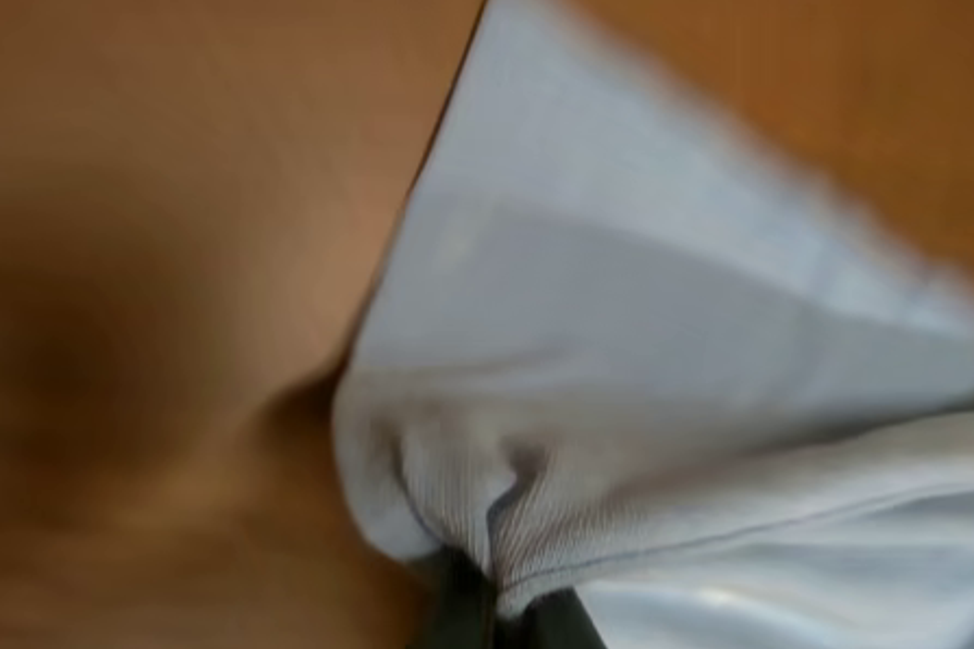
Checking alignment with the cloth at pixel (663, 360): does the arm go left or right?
Confirmed: right.
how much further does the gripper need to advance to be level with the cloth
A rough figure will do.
Approximately 9 cm.
